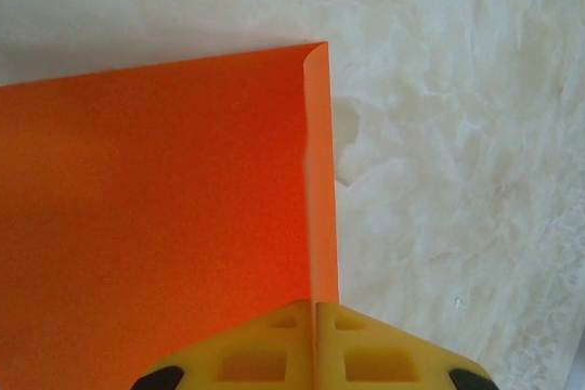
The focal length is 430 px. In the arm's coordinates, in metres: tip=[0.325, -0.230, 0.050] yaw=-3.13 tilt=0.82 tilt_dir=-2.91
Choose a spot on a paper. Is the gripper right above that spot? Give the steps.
Paper: at (147, 231)
Where the gripper would land: (232, 271)
Error right in the picture ~ -0.020 m
Error up in the picture ~ 0.017 m
Picture right, in the arm's axes = (cos(yaw), sin(yaw)) = (cos(-3.13), sin(-3.13)) = (-1.000, -0.012)
Picture up, in the arm's axes = (-sin(yaw), cos(yaw)) = (0.012, -1.000)
Move = error right * picture right + error up * picture up = -0.020 * (-1.000, -0.012) + 0.017 * (0.012, -1.000) = (0.020, -0.017) m
New position = tip + move = (0.325, -0.230) + (0.020, -0.017) = (0.345, -0.247) m
Length of the move = sqrt(0.020**2 + (-0.017)**2) = 0.026 m
Lined up (within 0.02 m)? 0.026 >= 0.02, so no
